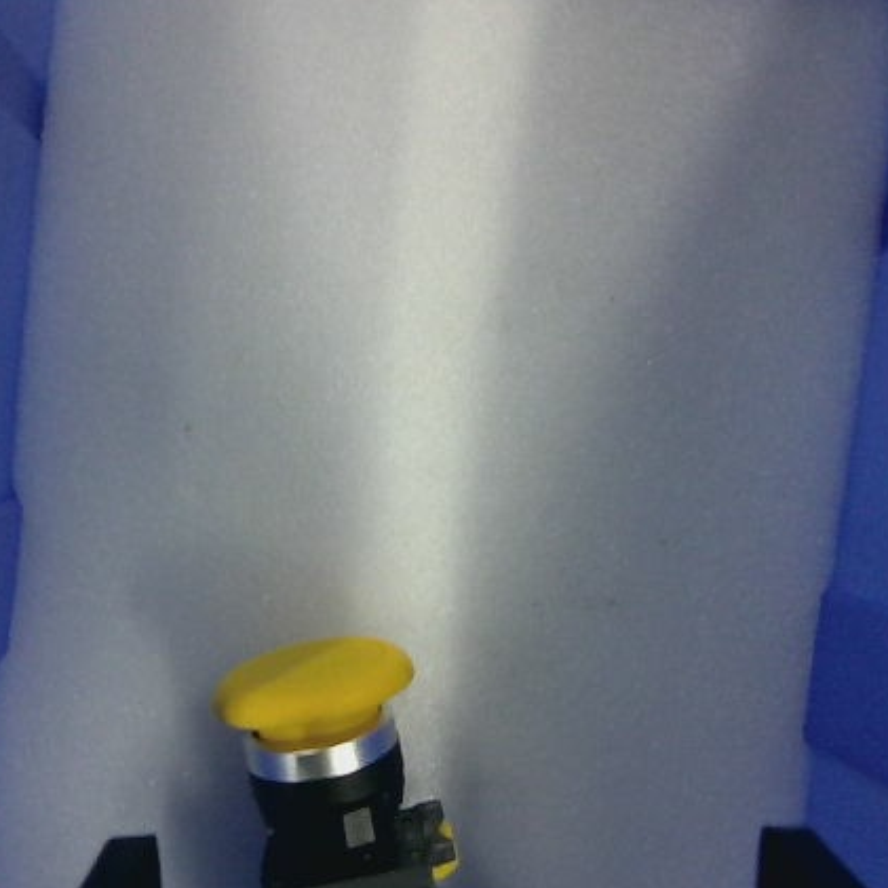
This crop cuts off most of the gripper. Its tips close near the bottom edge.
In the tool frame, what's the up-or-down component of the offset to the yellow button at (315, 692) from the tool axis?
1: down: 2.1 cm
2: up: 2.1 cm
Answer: 2
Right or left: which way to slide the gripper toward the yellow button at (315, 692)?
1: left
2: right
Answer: 1
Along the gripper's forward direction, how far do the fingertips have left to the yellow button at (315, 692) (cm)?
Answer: 1.9 cm
